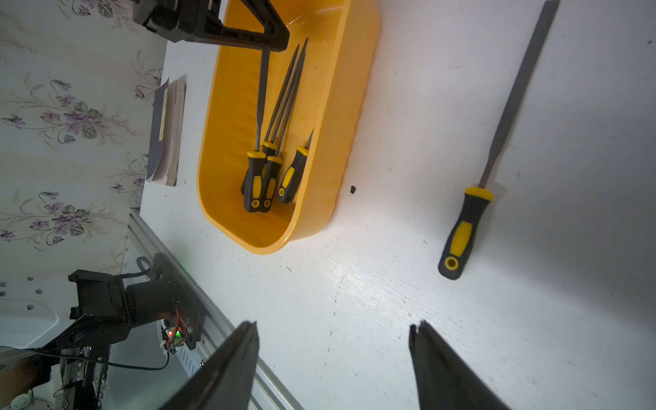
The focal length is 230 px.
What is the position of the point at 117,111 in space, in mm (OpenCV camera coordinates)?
(-463, -188, 505)

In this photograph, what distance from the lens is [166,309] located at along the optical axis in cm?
37.1

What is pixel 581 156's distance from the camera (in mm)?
131

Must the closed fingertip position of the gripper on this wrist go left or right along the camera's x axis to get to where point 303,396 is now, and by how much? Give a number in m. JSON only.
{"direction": "left", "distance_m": 0.026}

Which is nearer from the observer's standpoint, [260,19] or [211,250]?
[260,19]

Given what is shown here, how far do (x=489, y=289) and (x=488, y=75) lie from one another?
137mm

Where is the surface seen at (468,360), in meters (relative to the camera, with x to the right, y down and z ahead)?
(0.097, 0.101, 0.159)

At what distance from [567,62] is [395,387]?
240 millimetres

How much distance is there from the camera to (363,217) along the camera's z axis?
209mm

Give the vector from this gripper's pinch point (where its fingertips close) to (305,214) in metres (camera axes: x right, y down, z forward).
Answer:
(-0.018, -0.043, 0.080)

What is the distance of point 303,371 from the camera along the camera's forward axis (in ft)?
0.80

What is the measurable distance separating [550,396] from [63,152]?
30.21 inches

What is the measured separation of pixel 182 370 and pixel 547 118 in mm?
543

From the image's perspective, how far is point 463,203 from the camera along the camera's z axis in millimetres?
165

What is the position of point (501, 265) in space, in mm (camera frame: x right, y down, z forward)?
(113, 38, 150)

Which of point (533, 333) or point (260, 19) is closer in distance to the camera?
point (533, 333)

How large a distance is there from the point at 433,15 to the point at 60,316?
20.10 inches

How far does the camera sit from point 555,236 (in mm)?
136

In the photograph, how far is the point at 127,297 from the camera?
34.5 centimetres

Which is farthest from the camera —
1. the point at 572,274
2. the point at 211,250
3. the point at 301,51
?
the point at 211,250

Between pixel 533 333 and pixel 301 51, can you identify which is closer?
pixel 533 333

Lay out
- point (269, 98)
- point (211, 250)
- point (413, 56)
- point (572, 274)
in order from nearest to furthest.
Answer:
point (572, 274) → point (413, 56) → point (269, 98) → point (211, 250)

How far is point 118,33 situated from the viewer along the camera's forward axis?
471 millimetres

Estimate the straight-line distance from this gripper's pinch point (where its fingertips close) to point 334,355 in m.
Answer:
0.15

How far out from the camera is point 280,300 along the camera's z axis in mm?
265

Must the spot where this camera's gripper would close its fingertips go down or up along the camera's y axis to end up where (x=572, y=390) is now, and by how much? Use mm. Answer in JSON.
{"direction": "down", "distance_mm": 48}

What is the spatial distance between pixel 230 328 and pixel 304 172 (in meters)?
0.26
